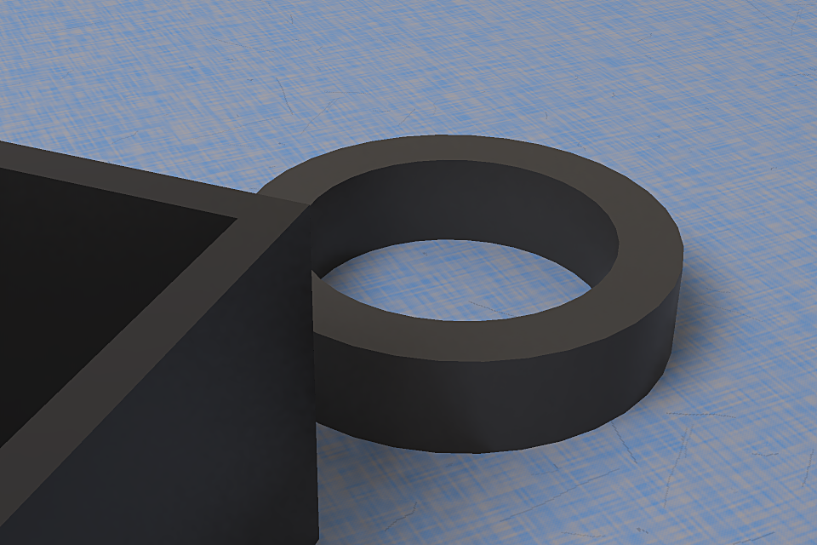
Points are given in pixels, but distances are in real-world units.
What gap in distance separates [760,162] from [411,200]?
11.6 centimetres

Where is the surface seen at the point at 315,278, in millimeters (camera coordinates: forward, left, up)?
(312, 21, -1)

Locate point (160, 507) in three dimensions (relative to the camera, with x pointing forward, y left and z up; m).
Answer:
(0.206, 0.037, -0.035)

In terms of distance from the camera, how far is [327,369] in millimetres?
296

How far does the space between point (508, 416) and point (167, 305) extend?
10.6 centimetres

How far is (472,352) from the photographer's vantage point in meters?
0.288

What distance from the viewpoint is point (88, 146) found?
420mm

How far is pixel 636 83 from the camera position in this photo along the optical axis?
0.465 metres

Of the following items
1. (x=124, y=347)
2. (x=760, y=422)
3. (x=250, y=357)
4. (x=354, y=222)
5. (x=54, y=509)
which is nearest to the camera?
(x=54, y=509)

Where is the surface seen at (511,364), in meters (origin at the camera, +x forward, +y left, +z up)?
(0.286, -0.021, -0.019)

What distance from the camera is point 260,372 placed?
23.0cm

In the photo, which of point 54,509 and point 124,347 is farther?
point 124,347

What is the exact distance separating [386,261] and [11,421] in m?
0.119

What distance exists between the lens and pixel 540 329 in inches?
11.62

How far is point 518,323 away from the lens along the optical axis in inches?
11.70

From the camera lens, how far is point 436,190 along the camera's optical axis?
0.367 meters

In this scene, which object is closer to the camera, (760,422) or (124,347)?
(124,347)

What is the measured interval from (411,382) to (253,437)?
6.2 centimetres

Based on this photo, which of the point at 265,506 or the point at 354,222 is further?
the point at 354,222

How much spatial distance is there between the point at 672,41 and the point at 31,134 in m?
0.225

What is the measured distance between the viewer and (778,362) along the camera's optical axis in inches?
12.90

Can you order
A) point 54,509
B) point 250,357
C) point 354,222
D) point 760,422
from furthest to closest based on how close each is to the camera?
point 354,222, point 760,422, point 250,357, point 54,509
